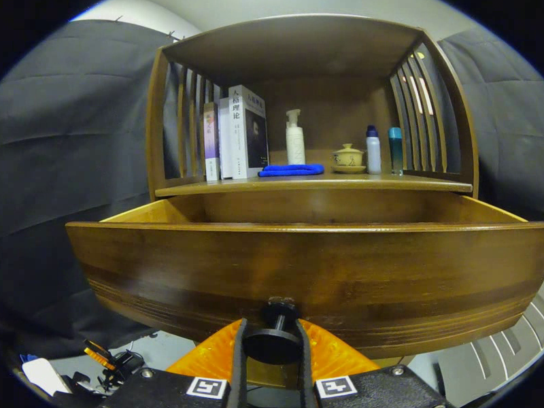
the wooden drawer near [314, 268] or the countertop near [406, 181] in front - The wooden drawer
depth of point [223, 79] - 61 centimetres
the small lidded cup near [348, 158] observed depth - 52 centimetres
